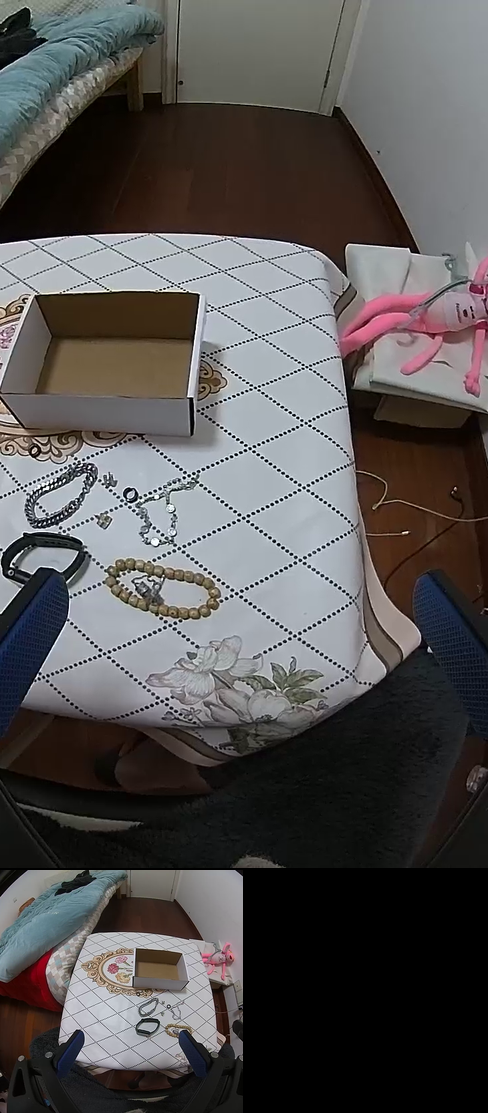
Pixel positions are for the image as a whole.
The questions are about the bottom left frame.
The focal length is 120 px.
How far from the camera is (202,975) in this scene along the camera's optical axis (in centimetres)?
39.5

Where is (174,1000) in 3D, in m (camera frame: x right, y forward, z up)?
(0.183, 0.363, -0.029)

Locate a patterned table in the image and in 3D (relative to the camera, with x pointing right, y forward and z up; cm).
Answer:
[111, 1000], at (-3.3, 37.8, -3.2)

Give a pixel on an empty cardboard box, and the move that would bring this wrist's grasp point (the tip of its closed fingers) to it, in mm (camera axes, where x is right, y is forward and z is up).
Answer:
(159, 971), offset (131, 284, 119)

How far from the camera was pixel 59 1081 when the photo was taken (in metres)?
0.04

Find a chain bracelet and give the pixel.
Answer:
(148, 1007)

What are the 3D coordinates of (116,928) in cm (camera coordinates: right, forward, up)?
(-6.9, 122.0, 75.6)

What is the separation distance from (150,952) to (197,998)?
246 mm

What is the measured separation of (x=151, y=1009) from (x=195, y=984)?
0.21 m

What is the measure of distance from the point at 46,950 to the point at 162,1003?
528 mm

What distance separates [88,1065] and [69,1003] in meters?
0.22

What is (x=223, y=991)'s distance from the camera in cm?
71.5

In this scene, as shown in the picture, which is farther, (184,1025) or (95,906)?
(95,906)

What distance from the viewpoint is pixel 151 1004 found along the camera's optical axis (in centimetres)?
36.4

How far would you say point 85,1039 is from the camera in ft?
1.08

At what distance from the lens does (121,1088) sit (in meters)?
0.55

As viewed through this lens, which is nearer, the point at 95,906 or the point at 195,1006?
the point at 195,1006

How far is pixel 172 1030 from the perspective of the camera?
322mm

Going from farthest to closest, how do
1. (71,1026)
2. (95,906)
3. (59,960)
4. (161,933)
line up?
(161,933), (95,906), (59,960), (71,1026)

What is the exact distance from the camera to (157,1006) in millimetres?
360
